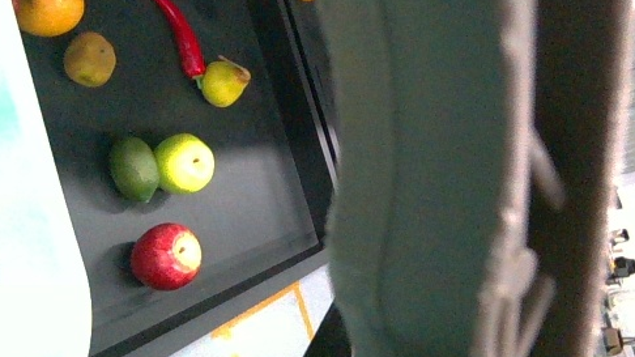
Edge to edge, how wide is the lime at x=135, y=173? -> About 0.053 meters across.
